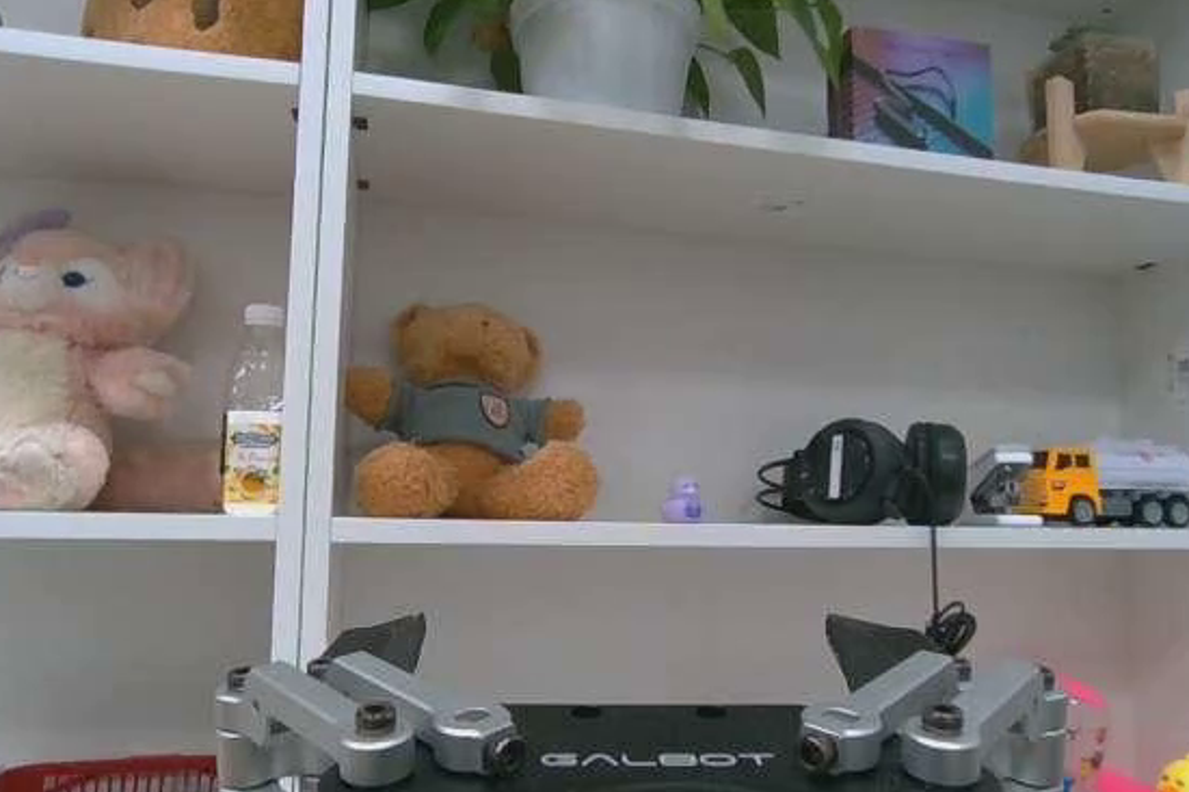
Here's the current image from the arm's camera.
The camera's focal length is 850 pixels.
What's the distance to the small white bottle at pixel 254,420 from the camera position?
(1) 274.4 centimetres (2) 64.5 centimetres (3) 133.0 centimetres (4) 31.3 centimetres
2
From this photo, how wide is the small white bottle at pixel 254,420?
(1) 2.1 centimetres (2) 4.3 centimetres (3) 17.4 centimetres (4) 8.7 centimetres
2
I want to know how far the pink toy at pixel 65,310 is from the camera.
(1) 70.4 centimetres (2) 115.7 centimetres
1
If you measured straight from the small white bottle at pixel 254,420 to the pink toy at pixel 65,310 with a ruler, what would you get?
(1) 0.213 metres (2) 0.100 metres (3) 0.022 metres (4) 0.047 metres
1
